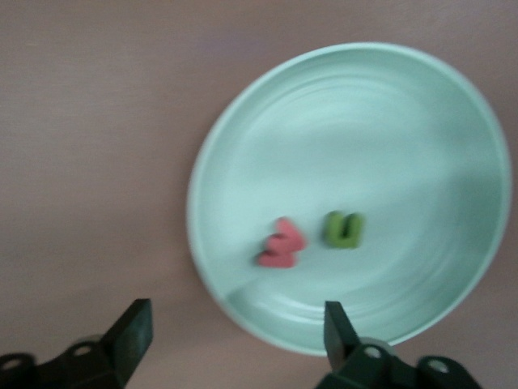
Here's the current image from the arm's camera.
The planar move that aligns the end effector with the round pale mint-green shallow plate at pixel [375, 130] is 85 mm right and 97 mm up.
